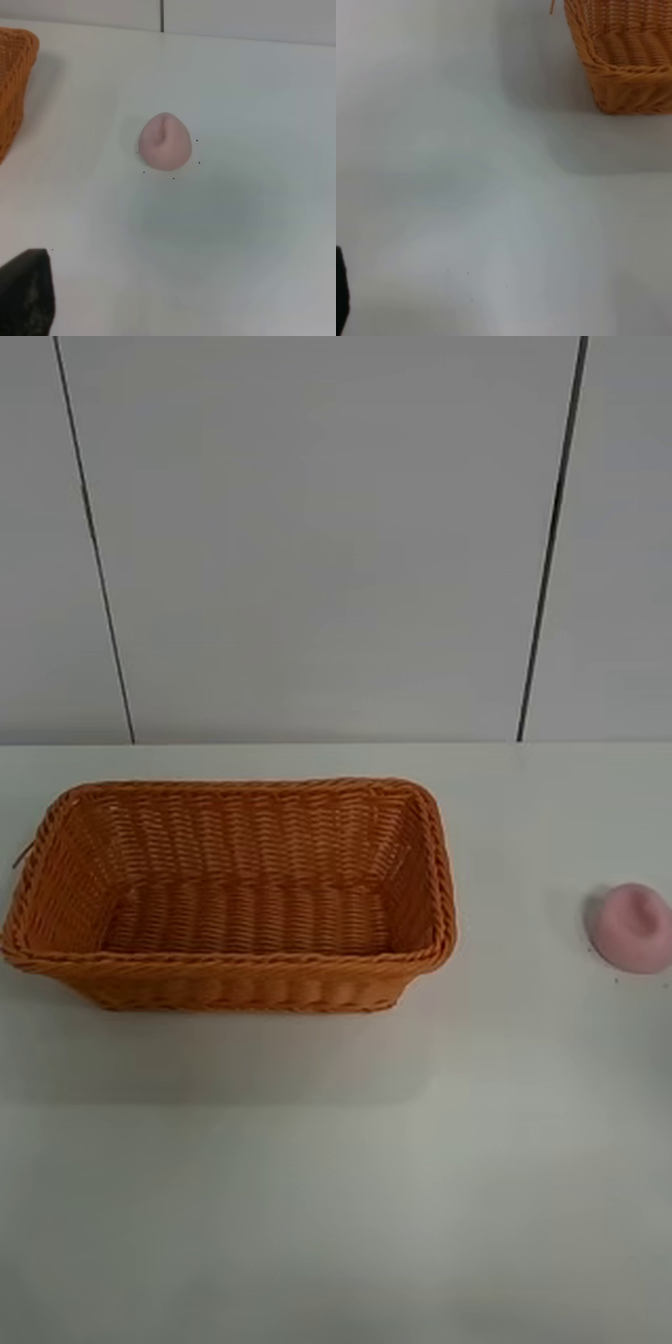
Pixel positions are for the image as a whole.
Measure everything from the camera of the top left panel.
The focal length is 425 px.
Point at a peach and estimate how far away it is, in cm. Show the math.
Location: (165, 141)
Endpoints: (146, 125), (185, 163)
Span in the image = √((185 − 146)² + (163 − 125)²) = 54 px
Actual span ≈ 6.3 cm
Depth = focal length × actual span / span in the image = 425 × 6.3 / 54 = 49.6 cm
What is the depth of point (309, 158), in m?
0.518
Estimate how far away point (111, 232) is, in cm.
44.0
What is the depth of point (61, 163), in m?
0.499
